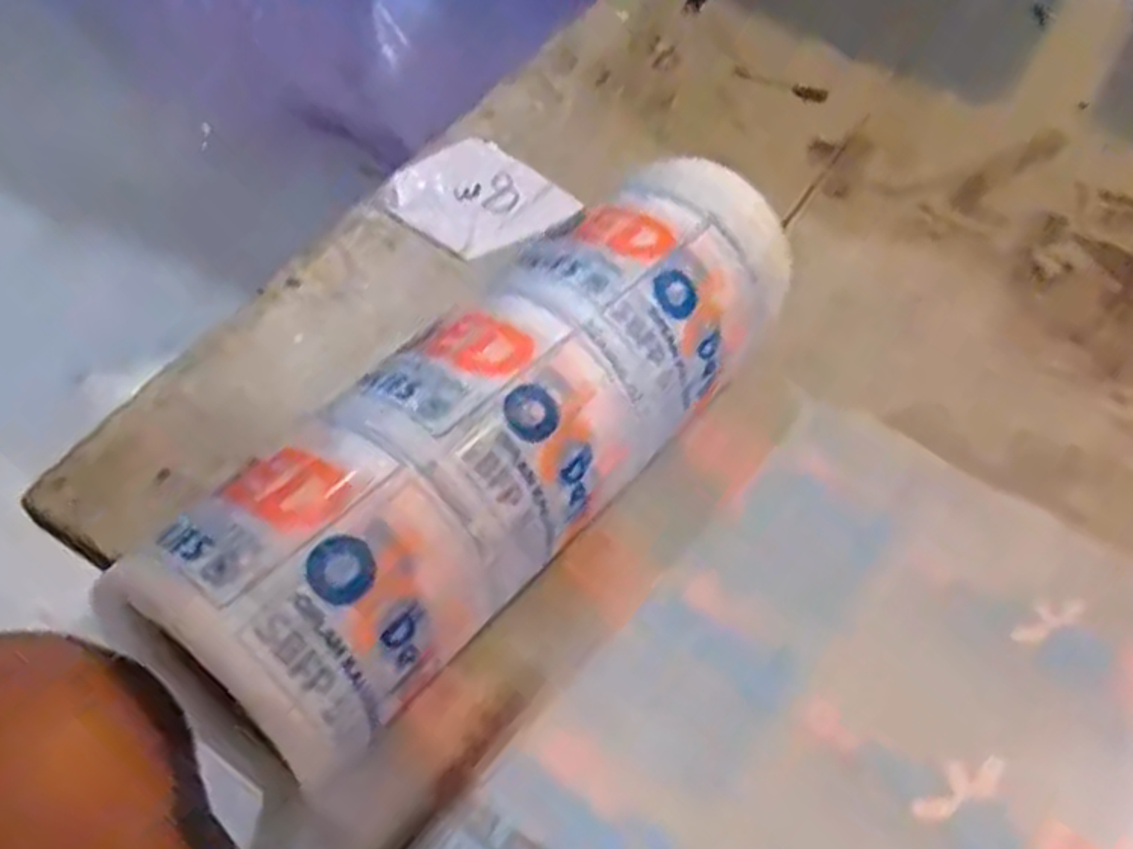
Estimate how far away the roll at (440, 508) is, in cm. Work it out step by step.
Edges: (211, 675), (782, 227)
Actual span ~ 32.6 cm
Span in pixels = sqrt((782 - 211)**2 + (675 - 227)**2) = 726 px
Focal length ~ 1040 px
Distance from the camera = focal length * actual span / span in pixels = 1040 * 32.6 / 726 = 46.7 cm
